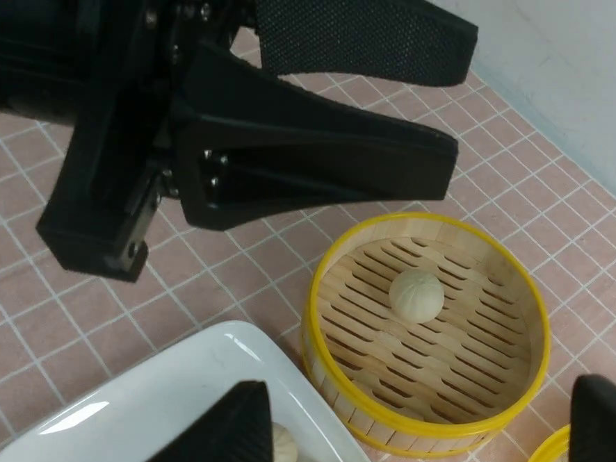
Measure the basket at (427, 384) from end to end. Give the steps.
Real size ~ 22.6 cm
Opposite edges: (343, 235), (501, 428)
Size in pixels = sqrt((501 - 343)**2 + (428 - 235)**2) = 249 px
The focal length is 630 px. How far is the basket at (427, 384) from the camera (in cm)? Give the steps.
Depth = focal length * real size / size in pixels = 630 * 22.6 / 249 = 57.2 cm
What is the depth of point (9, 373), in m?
0.53
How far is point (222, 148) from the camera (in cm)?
17.6
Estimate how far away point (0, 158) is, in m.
0.65
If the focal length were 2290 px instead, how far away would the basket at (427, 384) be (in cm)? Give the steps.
Depth = focal length * real size / size in pixels = 2290 * 22.6 / 249 = 207.8 cm
